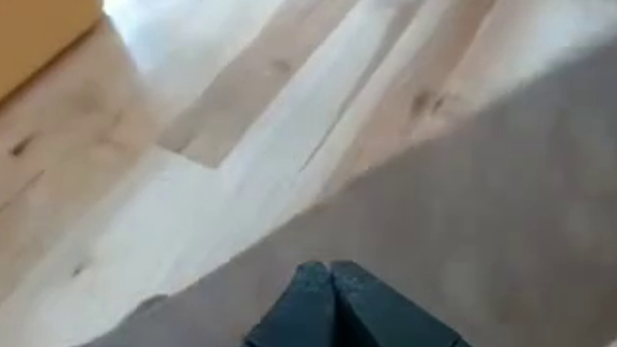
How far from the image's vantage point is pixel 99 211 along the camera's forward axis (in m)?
0.329

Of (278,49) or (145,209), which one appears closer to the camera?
(145,209)

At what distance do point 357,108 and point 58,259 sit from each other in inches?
7.52

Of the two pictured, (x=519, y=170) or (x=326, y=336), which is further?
(x=519, y=170)

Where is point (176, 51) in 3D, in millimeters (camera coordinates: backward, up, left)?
(-422, 83, 91)

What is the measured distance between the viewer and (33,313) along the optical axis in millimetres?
287

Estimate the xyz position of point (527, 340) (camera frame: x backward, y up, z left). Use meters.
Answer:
(-0.281, -0.074, -0.096)

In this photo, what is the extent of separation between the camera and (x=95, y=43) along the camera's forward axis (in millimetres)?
430

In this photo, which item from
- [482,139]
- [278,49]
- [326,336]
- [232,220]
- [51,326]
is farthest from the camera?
[278,49]

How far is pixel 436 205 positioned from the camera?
33.2 cm

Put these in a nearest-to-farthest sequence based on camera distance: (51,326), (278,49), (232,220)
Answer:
1. (51,326)
2. (232,220)
3. (278,49)

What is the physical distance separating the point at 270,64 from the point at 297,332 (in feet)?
1.141

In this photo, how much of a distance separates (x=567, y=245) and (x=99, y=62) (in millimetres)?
307

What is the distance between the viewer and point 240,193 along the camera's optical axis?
1.105 ft

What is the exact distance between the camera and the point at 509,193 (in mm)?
337

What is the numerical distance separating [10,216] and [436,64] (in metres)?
0.273

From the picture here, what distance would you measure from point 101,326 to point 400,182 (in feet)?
0.561

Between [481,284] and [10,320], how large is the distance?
223 millimetres

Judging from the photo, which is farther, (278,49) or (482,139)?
(278,49)

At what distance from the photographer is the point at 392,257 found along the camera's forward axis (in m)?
0.310

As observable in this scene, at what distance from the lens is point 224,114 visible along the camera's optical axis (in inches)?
14.95

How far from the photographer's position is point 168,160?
354 millimetres

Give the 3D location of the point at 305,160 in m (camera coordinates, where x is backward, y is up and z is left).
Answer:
(-0.353, 0.007, 0.002)
